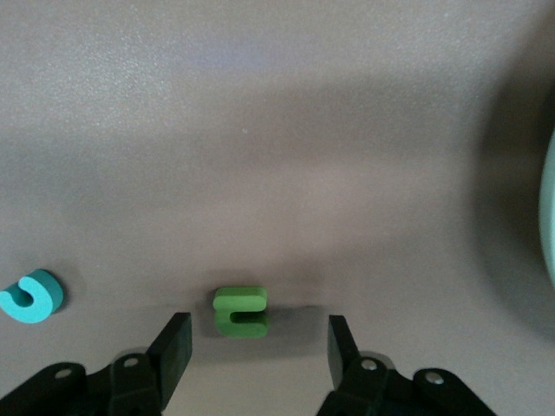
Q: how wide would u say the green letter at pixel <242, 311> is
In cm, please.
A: Maybe 2.4 cm.
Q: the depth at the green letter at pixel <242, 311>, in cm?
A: 15.7 cm from the camera.
